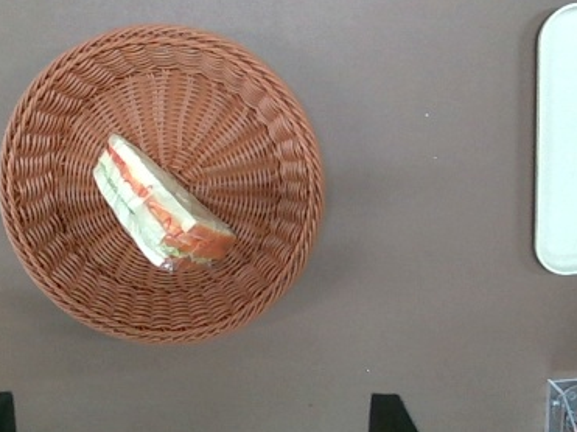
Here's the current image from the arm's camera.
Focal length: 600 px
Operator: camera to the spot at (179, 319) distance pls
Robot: That's 22.7 inches.
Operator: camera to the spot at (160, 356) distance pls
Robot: That's 24.9 inches.
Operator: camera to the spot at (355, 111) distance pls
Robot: That's 23.1 inches.
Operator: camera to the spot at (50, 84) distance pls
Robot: That's 19.9 inches.
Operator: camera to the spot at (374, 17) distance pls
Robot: That's 22.4 inches.
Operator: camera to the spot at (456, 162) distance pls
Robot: That's 24.0 inches.
